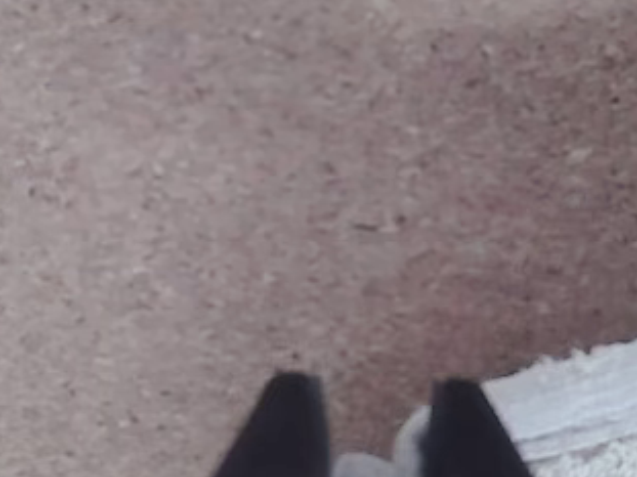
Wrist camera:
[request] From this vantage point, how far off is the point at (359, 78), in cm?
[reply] 11.7 centimeters
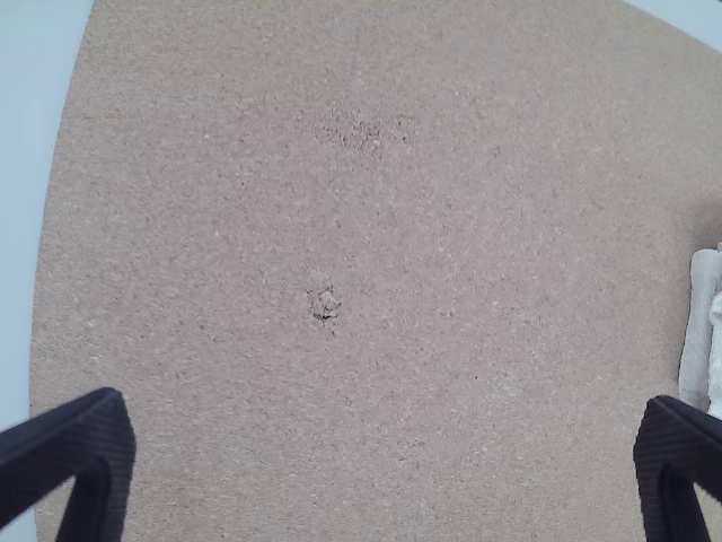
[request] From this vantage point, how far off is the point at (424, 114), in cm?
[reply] 26.1 centimeters
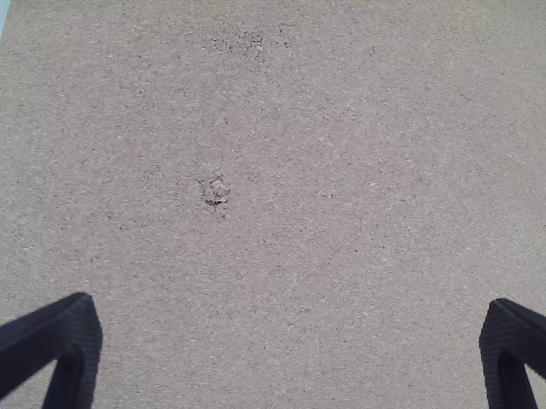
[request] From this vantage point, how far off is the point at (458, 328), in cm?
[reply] 24.5 centimeters
